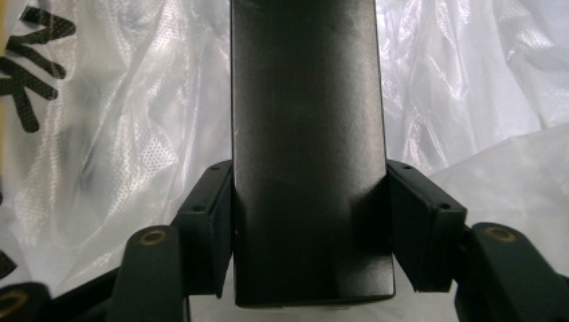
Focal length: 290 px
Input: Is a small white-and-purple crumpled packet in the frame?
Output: No.
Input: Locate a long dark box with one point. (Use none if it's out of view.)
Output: 309,146
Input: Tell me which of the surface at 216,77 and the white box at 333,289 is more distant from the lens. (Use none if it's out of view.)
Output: none
